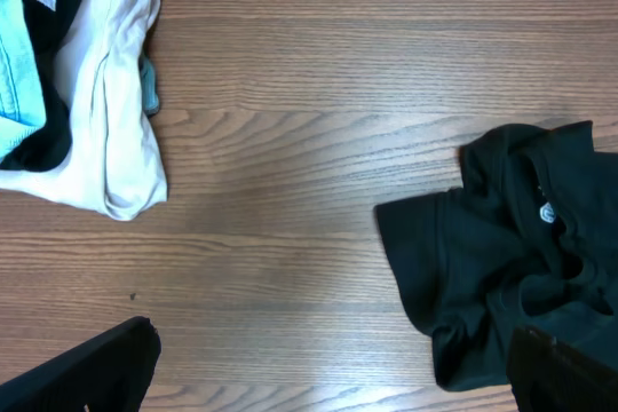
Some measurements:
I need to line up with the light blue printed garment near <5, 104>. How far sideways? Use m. Left: 0.220 m
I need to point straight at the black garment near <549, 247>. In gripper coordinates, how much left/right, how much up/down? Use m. Right: 0.208 m; down: 0.119 m
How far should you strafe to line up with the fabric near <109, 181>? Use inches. Left: 8.0 in
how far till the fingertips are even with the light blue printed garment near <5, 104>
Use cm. 18.1 cm
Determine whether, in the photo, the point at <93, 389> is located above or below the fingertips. Below
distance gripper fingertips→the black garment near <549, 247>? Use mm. 332 mm
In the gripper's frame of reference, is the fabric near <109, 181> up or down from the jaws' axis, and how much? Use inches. Down: 2.2 in
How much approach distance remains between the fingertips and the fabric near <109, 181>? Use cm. 24.1 cm
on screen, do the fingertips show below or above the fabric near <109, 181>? Below
